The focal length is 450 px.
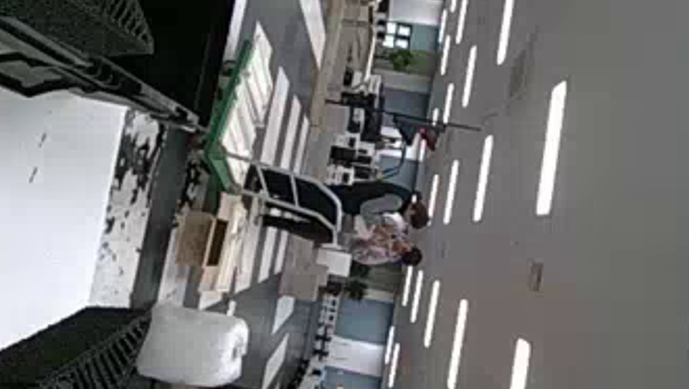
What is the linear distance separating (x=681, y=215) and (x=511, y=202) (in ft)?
9.647

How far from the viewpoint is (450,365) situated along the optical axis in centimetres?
675.0

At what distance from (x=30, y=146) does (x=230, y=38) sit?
272.0 cm

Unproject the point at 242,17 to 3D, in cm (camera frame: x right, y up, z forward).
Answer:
(-71.2, 123.8, 307.3)

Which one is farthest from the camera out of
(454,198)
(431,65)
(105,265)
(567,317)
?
(431,65)

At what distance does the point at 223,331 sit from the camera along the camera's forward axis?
7.960ft

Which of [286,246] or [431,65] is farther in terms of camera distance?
[431,65]

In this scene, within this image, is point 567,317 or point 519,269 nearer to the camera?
point 567,317

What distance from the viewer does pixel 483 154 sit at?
6.833 meters

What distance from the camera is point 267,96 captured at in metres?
3.336

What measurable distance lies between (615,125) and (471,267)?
143.72 inches

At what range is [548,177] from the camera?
432.4 cm

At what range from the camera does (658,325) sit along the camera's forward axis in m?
2.520

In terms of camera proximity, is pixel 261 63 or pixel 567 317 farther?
pixel 567 317

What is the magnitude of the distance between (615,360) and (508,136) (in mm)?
3631

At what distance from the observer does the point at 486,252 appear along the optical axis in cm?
608.5

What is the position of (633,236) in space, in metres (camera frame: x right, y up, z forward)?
(1.787, -0.256, 2.892)

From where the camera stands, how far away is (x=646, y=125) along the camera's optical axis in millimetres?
2980

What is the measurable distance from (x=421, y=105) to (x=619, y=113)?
901.2 cm

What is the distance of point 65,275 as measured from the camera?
514mm

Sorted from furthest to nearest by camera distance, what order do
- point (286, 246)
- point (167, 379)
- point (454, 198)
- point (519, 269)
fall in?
point (454, 198) > point (286, 246) > point (519, 269) > point (167, 379)

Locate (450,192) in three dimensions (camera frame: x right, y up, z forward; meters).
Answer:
(2.098, 0.050, 9.130)

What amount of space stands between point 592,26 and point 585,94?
2.194ft
